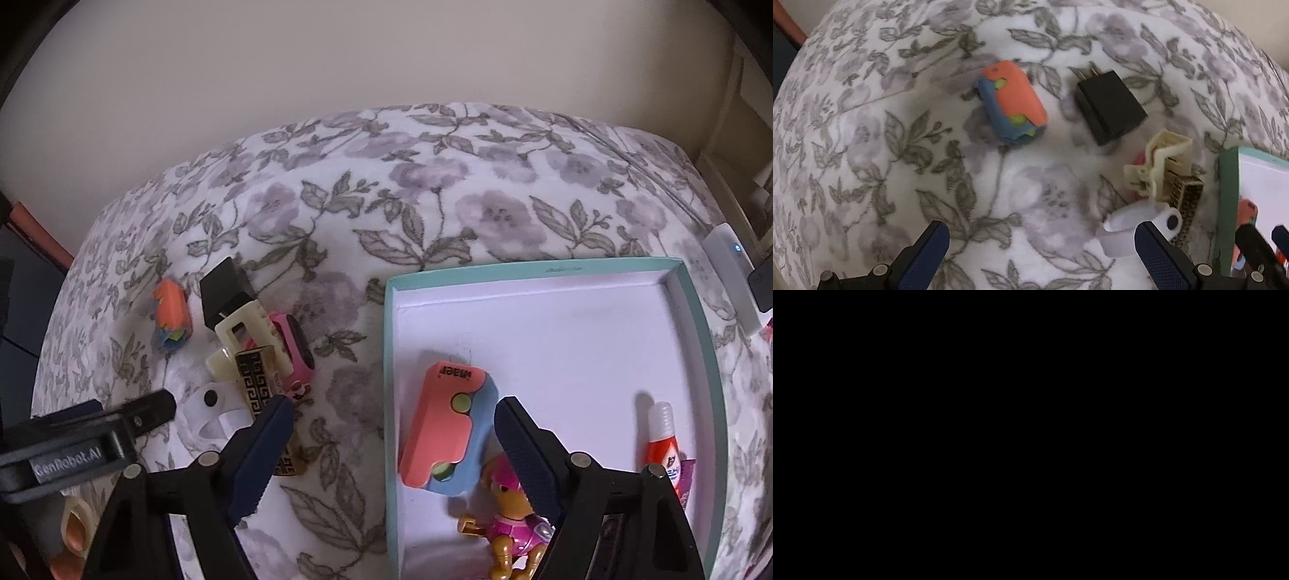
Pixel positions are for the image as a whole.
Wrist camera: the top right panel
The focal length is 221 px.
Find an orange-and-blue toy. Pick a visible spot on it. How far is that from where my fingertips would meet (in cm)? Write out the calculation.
Where the fingertips would meet: at (1040, 217), depth ≈ 13.1 cm
Orange-and-blue toy: at (1013, 104), depth ≈ 16.8 cm
Ahead = object depth - fingertip depth = 16.8 - 13.1 = 3.7 cm
Right of the fingertips ≈ -2.1 cm
Down from the fingertips ≈ -7.8 cm
Distance = sqrt(ahead^2 + right^2 + down^2) = sqrt(3.7^2 + (-2.1)^2 + (-7.8)^2) = 8.9 cm
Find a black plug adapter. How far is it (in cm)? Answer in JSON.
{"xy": [1109, 107], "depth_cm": 15.9}
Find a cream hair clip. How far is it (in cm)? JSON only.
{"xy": [1158, 165], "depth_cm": 13.6}
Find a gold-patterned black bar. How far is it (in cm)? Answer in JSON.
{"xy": [1187, 200], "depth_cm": 12.8}
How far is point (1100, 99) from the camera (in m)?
0.16
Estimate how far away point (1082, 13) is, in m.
0.21
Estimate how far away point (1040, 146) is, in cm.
18.0
